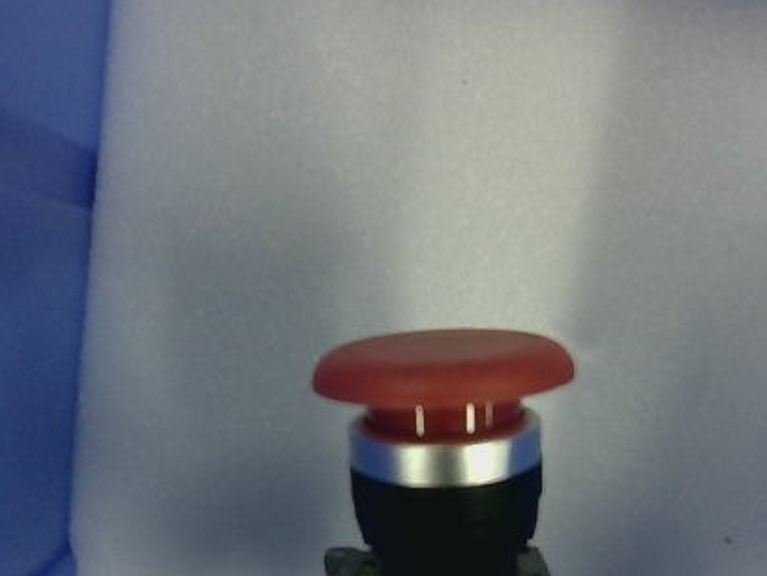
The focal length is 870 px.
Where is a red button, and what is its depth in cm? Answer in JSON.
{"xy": [447, 383], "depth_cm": 13.1}
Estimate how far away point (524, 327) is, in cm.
18.4
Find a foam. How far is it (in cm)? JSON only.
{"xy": [664, 169], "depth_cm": 17.9}
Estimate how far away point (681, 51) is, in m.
0.176
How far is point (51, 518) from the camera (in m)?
0.181
